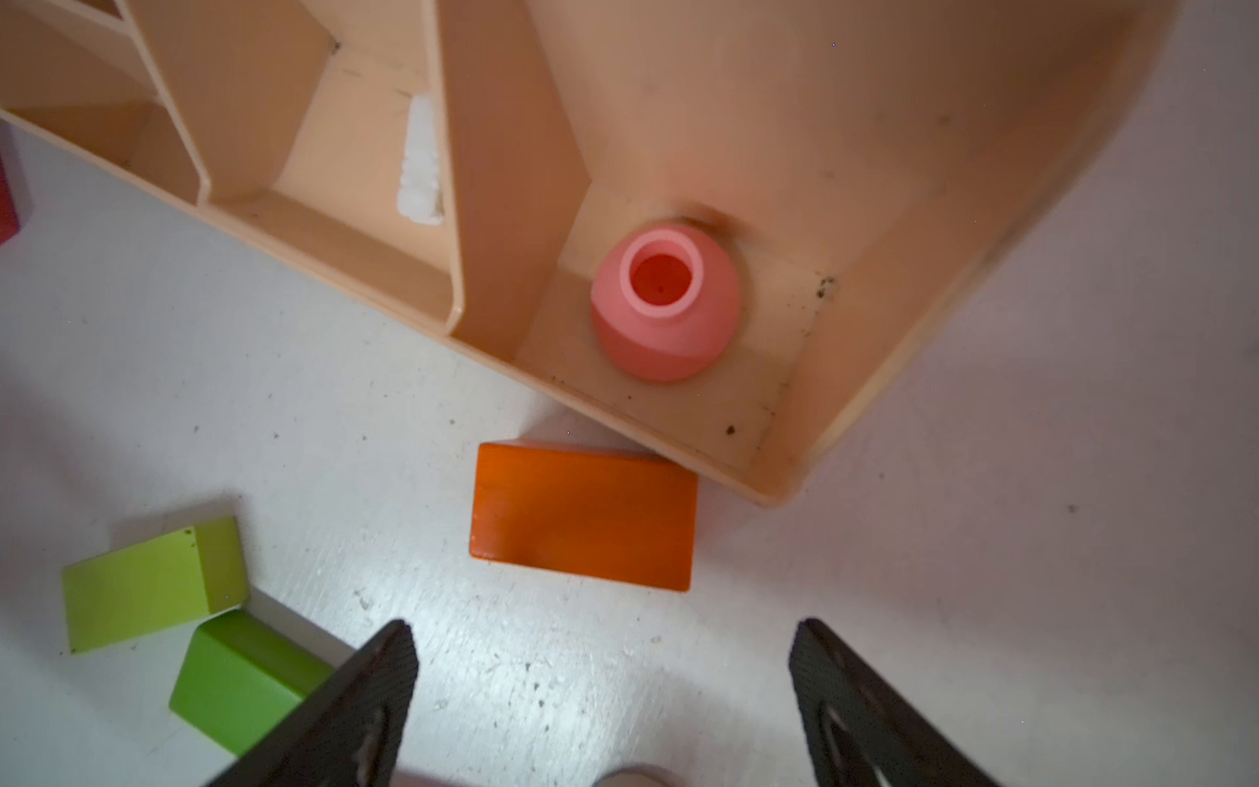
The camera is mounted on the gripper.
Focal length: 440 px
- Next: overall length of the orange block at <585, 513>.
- Estimated 6.0 centimeters.
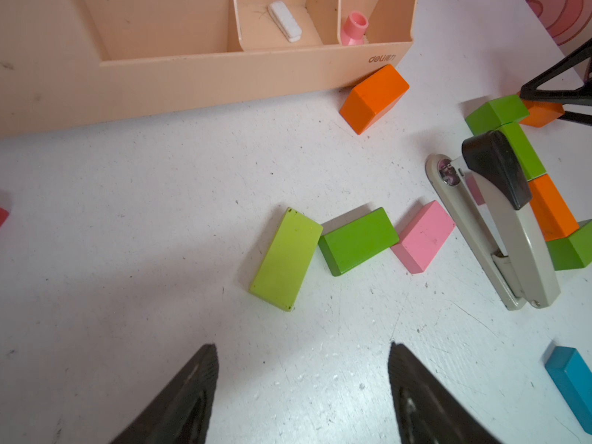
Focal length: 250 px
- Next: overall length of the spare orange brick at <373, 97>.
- Estimated 6.4 centimeters.
